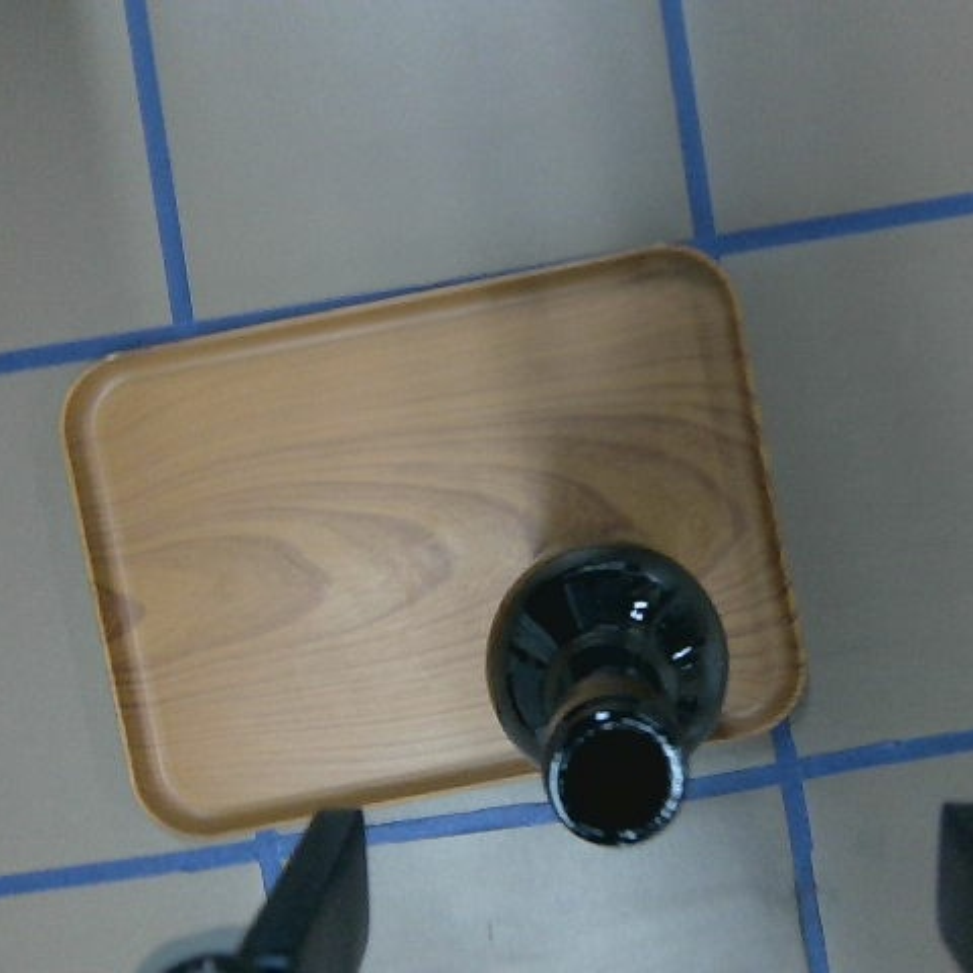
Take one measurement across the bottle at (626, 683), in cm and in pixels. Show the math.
Actual size ~ 7.6 cm
Endpoints: (514, 740), (724, 635)
Apparent size = sqrt((724 - 514)**2 + (740 - 635)**2) = 235 px
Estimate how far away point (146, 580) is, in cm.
43.7
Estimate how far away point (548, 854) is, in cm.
43.8
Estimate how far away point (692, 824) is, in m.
0.437
